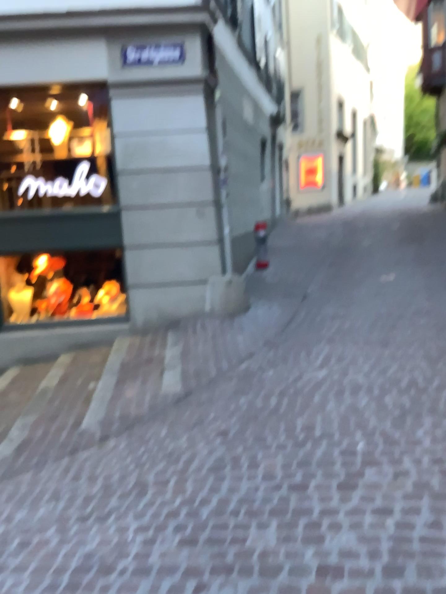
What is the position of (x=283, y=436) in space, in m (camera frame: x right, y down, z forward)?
(0.38, 0.91, 3.12)

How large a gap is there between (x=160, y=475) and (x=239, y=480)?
0.50m

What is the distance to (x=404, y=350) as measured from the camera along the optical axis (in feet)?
14.1

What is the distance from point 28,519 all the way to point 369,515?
1.77 m

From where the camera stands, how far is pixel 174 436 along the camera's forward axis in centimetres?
344

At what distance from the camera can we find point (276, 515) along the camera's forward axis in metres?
2.30

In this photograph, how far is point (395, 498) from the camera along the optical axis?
2.28 meters

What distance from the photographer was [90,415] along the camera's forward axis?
4.09m

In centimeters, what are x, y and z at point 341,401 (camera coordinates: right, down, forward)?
(84, 78, 351)

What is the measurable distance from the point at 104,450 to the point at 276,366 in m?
1.69

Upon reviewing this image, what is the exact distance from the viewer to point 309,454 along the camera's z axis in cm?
282

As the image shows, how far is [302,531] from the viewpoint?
215 cm

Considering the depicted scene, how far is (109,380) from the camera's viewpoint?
476 cm

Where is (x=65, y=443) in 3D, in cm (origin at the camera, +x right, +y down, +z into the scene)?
(-116, 113, 369)

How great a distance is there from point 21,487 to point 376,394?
7.96 ft

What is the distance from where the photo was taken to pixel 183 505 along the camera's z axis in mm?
2525
